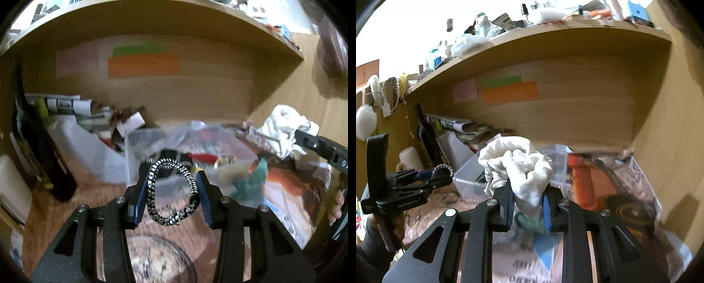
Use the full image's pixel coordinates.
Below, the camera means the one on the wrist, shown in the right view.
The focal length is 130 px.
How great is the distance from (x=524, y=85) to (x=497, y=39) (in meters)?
0.240

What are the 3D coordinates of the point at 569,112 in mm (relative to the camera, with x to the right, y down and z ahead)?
(135, -98, 393)

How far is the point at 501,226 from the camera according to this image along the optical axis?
6.5cm

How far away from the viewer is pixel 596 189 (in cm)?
28.6

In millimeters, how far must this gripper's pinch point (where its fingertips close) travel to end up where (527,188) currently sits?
41

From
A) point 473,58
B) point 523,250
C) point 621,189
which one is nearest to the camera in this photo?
point 523,250

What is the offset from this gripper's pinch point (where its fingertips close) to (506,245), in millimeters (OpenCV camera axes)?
(-36, 145, 59)

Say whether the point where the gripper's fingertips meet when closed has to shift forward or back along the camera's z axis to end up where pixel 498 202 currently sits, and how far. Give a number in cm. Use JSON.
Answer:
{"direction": "back", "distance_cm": 5.1}

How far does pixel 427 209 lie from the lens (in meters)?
0.263

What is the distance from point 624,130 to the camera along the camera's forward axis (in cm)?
34.5

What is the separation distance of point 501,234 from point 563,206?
16.8cm

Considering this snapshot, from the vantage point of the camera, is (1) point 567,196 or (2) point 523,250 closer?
(2) point 523,250

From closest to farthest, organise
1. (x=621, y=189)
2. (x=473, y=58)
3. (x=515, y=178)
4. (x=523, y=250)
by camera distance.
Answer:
(x=515, y=178) < (x=523, y=250) < (x=473, y=58) < (x=621, y=189)

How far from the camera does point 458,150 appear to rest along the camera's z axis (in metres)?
0.422

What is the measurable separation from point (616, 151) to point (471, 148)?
1.653ft

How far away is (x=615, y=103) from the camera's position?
0.325 m

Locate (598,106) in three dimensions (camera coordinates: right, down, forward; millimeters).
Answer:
(217, -113, 351)

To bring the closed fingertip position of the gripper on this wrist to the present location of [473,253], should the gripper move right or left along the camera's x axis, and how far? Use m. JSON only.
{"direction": "left", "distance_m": 0.023}

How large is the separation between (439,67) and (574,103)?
1.249 feet

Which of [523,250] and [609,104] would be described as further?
[609,104]

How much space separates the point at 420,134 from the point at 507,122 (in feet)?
1.064

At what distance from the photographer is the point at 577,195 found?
286mm

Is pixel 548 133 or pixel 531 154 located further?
pixel 548 133

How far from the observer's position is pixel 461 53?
7.57 inches

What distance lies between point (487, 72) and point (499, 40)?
0.284 meters

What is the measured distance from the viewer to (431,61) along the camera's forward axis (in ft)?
1.094

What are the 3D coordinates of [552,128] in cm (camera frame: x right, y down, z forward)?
(8.7, -5.3, 43.5)
